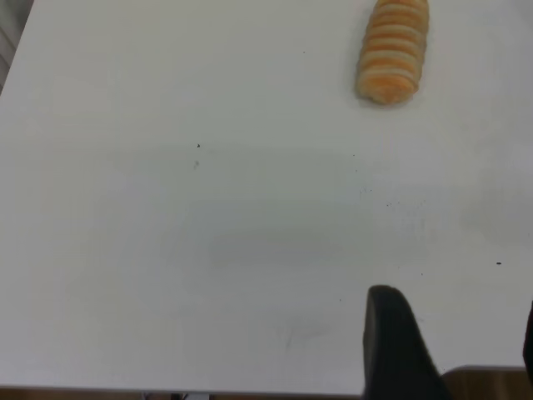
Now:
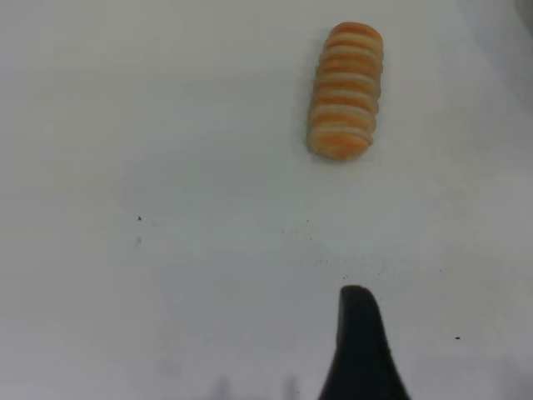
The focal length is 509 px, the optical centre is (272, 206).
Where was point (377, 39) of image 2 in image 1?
[424, 2]
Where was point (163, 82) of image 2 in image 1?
[226, 36]
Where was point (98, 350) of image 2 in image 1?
[155, 253]
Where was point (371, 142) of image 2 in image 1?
[416, 88]
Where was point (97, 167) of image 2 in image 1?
[162, 102]
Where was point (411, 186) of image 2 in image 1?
[454, 130]
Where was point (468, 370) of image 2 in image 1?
[509, 294]
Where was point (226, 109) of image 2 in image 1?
[281, 60]
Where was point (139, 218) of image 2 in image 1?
[198, 145]
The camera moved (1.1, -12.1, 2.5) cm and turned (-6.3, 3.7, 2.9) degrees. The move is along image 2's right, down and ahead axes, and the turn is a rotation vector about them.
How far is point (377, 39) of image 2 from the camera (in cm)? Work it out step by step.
Match in image 1: (424, 2)
Lens distortion: small
Corrected for the turn = (424, 2) rotated by (6.3, -3.7, -2.9) degrees = (384, -69)
Shift in y = -69 - 39 = -108 px
Pixels from centre = -69 - 206 = -275 px
Depth = (focal length * move down - pixels from centre * move ahead) / shift = (509 * (-12.1) - (-275) * 2.5) / (-108) = (-6158.9 - (-687.5)) / (-108) = -5471.4 / (-108) = 50.7 cm
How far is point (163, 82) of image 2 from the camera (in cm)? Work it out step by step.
Match in image 1: (226, 36)
Lens distortion: small
Corrected for the turn = (226, 36) rotated by (6.3, -3.7, -2.9) degrees = (179, -27)
Shift in y = -27 - 82 = -109 px
Pixels from centre = -27 - 206 = -233 px
Depth = (focal length * move down - pixels from centre * move ahead) / shift = (509 * (-12.1) - (-233) * 2.5) / (-109) = (-6158.9 - (-582.5)) / (-109) = -5576.4 / (-109) = 51.2 cm
